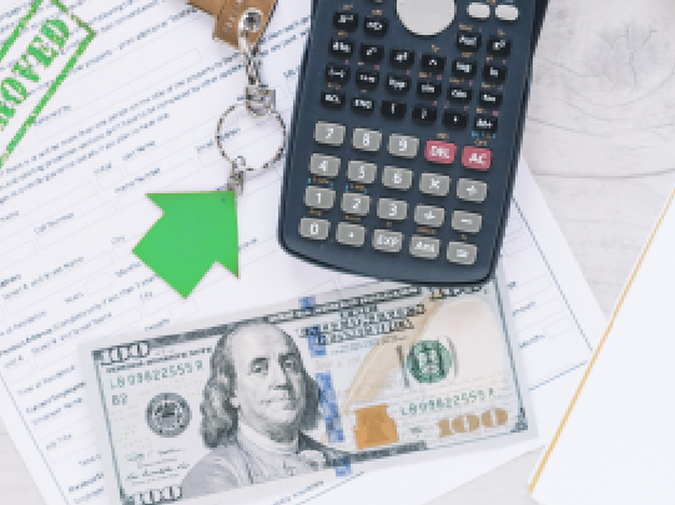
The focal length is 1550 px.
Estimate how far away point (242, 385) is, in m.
0.572
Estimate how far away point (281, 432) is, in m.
0.573
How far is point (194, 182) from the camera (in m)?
0.569
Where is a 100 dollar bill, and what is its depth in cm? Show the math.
Position in the image: (306, 390)
Edge pixels: (99, 425), (517, 354)
Apparent size = sqrt((517 - 99)^2 + (425 - 354)^2) = 424 px
Real size: about 15.7 cm
Depth = focal length * real size / apparent size = 1550 * 15.7 / 424 = 57.4 cm
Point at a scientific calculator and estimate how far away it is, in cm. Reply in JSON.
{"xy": [418, 52], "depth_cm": 54.7}
